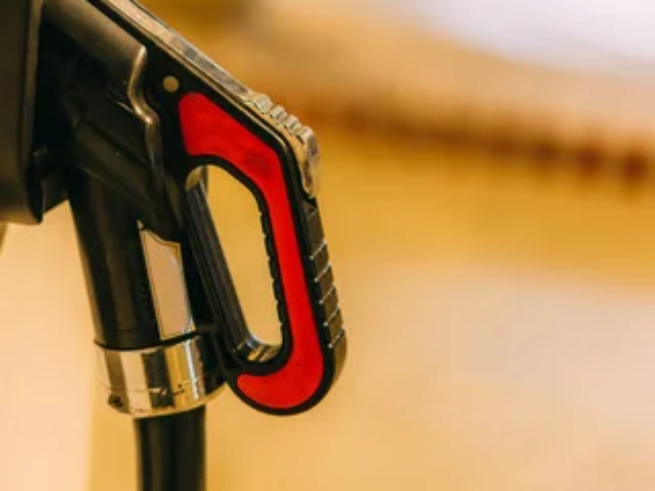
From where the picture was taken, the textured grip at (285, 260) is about 1196 millimetres away.
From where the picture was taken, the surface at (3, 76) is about 1142 millimetres away.
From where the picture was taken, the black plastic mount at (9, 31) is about 1136 millimetres away.
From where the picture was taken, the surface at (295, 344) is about 1196 millimetres away.
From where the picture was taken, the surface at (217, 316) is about 1217 millimetres away.
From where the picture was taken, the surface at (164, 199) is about 1175 millimetres away.
